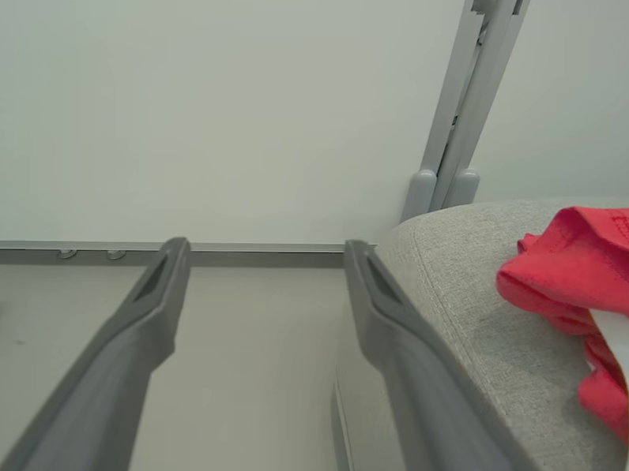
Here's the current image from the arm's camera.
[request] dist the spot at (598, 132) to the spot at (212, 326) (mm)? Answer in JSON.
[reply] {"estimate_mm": 662}
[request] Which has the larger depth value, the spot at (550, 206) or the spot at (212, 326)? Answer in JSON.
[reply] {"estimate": "spot at (212, 326)"}
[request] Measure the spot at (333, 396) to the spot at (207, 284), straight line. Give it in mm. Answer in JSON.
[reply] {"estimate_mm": 299}
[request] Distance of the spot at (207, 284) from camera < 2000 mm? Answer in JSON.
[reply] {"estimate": true}
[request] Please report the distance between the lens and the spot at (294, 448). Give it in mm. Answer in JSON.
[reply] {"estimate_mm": 514}
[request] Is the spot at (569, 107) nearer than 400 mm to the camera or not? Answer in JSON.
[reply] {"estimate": false}
